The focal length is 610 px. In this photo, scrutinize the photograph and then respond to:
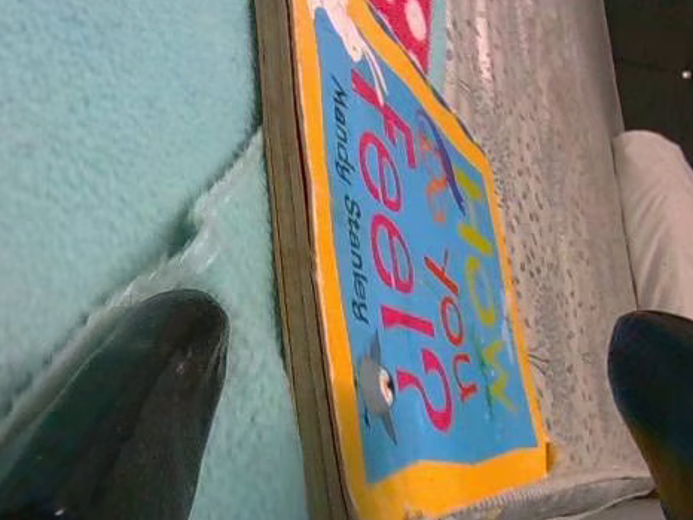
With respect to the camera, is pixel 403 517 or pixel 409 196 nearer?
pixel 403 517

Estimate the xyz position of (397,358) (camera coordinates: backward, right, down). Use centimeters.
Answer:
(-15.3, 1.3, 2.5)

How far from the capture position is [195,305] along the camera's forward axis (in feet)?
0.294

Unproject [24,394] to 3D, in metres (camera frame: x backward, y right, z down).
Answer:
(-0.087, -0.045, 0.019)

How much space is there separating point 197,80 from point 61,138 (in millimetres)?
38

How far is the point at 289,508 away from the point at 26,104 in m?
0.085

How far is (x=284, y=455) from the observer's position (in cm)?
12.0

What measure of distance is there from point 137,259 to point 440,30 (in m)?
0.238

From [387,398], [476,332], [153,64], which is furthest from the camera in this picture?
[476,332]

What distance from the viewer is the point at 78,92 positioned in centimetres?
10.6

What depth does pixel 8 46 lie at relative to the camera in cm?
9.8

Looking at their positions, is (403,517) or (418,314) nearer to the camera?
(403,517)

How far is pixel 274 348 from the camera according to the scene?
0.125m

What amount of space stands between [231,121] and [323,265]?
0.129ft

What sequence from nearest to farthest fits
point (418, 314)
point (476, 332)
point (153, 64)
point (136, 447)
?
point (136, 447) → point (153, 64) → point (418, 314) → point (476, 332)

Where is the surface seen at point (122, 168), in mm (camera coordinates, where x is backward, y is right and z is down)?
(-110, -39, -16)

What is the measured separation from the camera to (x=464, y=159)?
0.284 m

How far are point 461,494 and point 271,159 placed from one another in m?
0.112

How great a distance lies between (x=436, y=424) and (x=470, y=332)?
0.060 metres

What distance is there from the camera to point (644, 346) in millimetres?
90

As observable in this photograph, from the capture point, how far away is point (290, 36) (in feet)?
0.473

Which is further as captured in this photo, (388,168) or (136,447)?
(388,168)

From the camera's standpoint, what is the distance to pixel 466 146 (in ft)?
0.968
